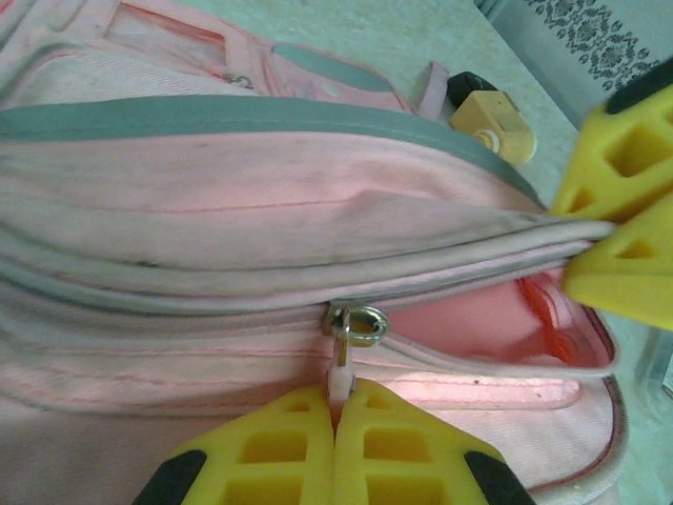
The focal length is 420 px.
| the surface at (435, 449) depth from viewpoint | 6.5 centimeters |
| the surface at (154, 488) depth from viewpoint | 5.5 centimeters |
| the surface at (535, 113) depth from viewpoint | 59.1 centimeters |
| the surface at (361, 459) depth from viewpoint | 6.3 centimeters |
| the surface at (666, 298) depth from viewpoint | 8.5 centimeters |
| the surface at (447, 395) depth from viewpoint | 10.8 centimeters |
